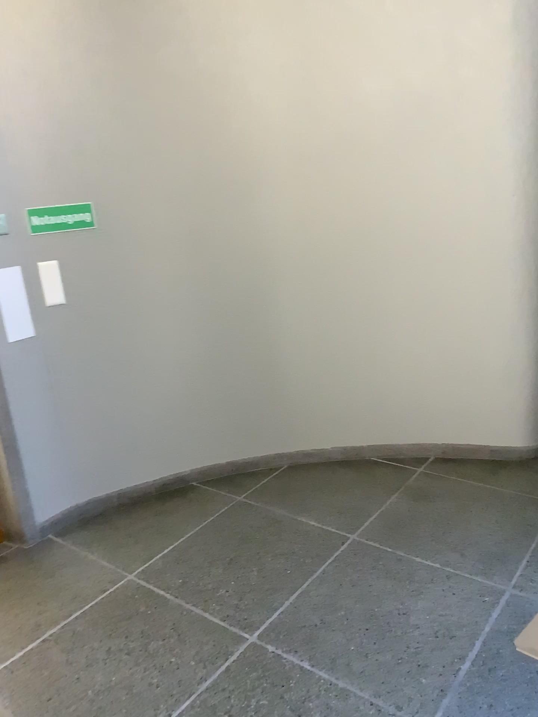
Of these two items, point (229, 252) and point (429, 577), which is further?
point (229, 252)

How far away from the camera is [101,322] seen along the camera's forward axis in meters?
2.97

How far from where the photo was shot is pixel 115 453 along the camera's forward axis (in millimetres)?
3148

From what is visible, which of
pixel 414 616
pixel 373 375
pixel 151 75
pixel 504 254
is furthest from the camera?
pixel 373 375

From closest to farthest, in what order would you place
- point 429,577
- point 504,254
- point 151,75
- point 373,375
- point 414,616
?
1. point 414,616
2. point 429,577
3. point 151,75
4. point 504,254
5. point 373,375

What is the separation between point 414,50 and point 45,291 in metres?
2.09

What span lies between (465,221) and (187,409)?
1.74 meters

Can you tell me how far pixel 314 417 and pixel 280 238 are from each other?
1025mm

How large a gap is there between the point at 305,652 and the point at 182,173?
218cm

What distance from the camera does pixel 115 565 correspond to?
2.61 meters

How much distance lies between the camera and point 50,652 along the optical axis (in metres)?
2.15

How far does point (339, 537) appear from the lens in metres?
2.68

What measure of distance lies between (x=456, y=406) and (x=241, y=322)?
50.0 inches

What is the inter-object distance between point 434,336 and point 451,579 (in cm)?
132

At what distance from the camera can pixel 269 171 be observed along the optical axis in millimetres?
3016

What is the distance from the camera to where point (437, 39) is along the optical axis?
281cm

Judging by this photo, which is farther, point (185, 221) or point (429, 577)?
point (185, 221)

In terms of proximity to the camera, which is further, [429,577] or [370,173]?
[370,173]

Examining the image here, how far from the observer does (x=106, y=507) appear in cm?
310

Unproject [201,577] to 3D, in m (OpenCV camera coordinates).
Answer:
(-0.27, 0.94, 2.48)

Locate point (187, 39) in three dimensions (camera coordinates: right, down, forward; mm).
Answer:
(-376, -1463, 2805)

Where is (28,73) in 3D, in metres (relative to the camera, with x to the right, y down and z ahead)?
(-1.04, -1.21, 2.59)

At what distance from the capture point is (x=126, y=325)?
303 centimetres
